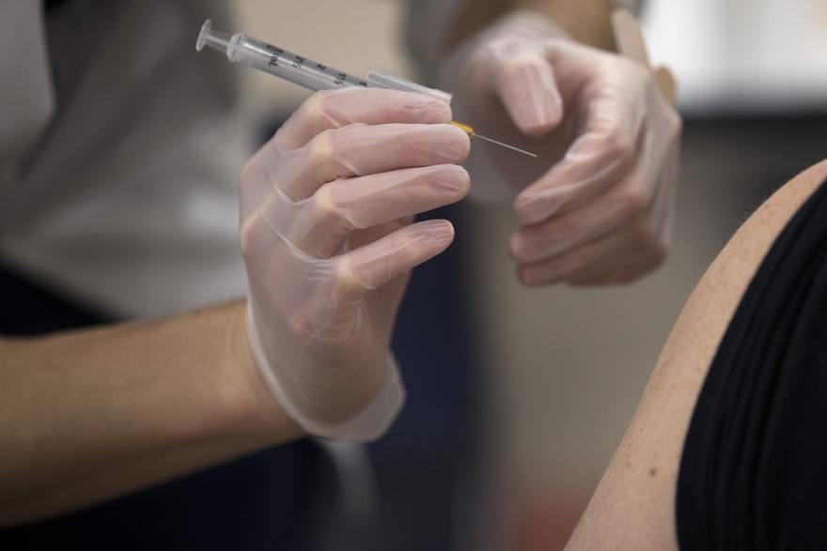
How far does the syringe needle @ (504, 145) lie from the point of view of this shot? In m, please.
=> Approximately 0.480 m.
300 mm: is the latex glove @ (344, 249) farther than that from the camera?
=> Yes.
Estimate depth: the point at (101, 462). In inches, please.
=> Approximately 20.3 in.
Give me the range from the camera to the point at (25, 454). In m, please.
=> Approximately 0.504 m.
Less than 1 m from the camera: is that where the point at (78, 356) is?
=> Yes.
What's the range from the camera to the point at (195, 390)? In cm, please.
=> Approximately 51.0 cm.
